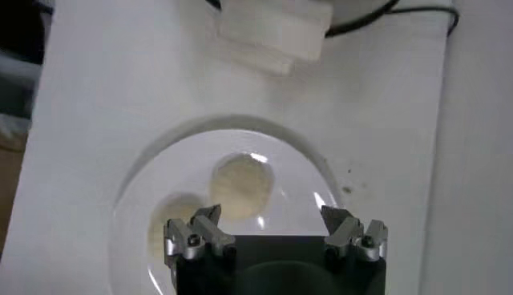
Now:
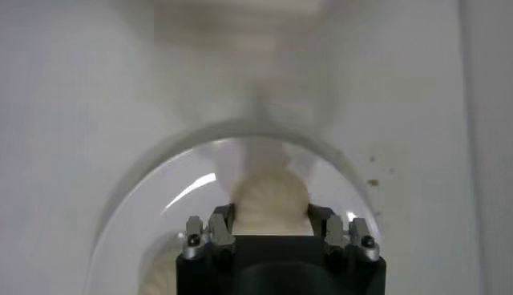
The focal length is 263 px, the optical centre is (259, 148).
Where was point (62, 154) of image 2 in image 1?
[102, 118]
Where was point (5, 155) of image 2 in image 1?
[52, 114]
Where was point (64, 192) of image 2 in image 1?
[100, 153]
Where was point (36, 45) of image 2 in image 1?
[90, 17]
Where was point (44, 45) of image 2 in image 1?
[97, 17]
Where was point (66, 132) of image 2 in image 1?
[108, 99]
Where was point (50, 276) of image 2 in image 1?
[79, 228]
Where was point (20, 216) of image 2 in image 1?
[59, 170]
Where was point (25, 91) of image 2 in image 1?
[75, 58]
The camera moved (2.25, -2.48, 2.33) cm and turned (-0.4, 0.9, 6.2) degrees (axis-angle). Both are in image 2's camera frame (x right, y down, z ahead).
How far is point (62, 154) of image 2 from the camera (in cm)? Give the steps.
Match in image 1: (102, 118)
Lens distortion: small
Without the rotation = (102, 118) rotated by (0.4, -0.9, -6.2) degrees = (94, 133)
Parallax in x = 94 - 62 = 32 px
Pixels from centre = 94 - 259 = -165 px
Depth = (focal length * move right - pixels from centre * move ahead) / parallax = (263 * 2.25 - (-165) * 2.33) / 32 = (591.75 - (-384.45)) / 32 = 976.2 / 32 = 30.5 cm
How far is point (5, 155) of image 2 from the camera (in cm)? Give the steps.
Match in image 1: (52, 114)
Lens distortion: small
Without the rotation = (52, 114) rotated by (0.4, -0.9, -6.2) degrees = (42, 135)
Parallax in x = 42 - 5 = 37 px
Pixels from centre = 42 - 259 = -217 px
Depth = (focal length * move right - pixels from centre * move ahead) / parallax = (263 * 2.25 - (-217) * 2.33) / 37 = (591.75 - (-505.61)) / 37 = 1097.36 / 37 = 29.7 cm
